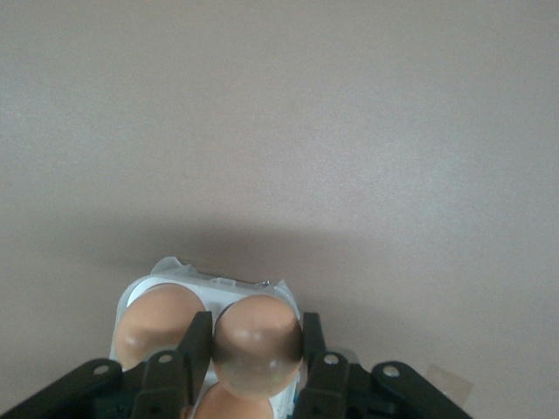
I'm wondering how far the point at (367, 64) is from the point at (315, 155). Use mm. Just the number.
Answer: 66
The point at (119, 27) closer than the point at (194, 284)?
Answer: no
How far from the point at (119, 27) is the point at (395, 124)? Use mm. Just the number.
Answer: 191
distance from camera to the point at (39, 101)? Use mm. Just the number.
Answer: 225
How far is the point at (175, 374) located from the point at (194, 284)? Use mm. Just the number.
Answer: 80
